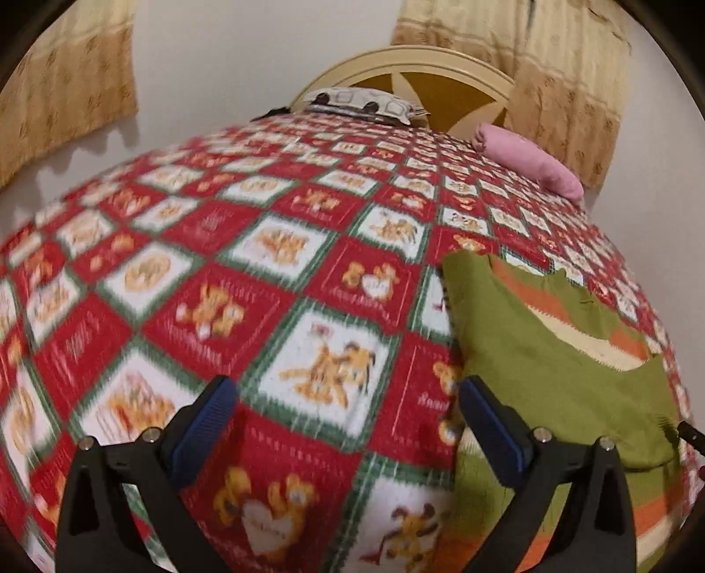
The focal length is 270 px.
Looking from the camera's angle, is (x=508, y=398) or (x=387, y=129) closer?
(x=508, y=398)

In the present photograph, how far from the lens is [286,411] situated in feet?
0.46

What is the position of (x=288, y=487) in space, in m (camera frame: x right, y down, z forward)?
(-0.028, 0.092, 0.109)

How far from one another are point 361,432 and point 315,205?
25.3 cm

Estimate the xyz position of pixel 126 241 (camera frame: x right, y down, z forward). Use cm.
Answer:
(-25.0, -6.8, 23.0)

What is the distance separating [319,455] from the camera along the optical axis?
0.12 metres

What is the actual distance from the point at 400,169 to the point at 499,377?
48.8 centimetres

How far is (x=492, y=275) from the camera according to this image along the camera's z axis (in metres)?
0.20

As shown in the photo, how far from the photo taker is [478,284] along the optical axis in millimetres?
194

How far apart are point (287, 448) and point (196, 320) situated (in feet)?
0.36

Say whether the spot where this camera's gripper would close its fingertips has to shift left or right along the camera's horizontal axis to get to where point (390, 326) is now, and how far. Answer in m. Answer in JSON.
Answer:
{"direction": "right", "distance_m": 0.034}

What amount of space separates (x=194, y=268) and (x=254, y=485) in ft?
0.60

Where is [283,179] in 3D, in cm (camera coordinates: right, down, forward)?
(-8.7, -17.6, 35.4)

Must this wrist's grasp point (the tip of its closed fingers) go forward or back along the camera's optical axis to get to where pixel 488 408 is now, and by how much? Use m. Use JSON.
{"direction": "back", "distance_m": 0.048}

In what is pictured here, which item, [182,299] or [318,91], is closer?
[182,299]

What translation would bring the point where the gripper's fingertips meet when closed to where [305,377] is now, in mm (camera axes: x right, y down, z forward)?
(-23, 12, 29)

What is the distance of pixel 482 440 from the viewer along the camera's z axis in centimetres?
8.1

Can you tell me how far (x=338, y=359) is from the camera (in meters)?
0.17

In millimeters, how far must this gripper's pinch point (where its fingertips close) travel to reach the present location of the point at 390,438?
49

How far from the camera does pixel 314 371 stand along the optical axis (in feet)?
0.54

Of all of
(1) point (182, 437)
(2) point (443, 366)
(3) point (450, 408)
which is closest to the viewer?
(1) point (182, 437)

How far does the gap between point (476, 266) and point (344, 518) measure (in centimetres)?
20.2

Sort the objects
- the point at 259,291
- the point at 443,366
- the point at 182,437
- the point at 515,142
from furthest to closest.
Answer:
the point at 515,142 → the point at 259,291 → the point at 443,366 → the point at 182,437

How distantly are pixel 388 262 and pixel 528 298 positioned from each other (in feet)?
0.51

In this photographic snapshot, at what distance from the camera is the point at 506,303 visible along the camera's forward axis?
190mm

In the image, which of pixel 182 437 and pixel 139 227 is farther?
pixel 139 227

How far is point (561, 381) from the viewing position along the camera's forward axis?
5.87 inches
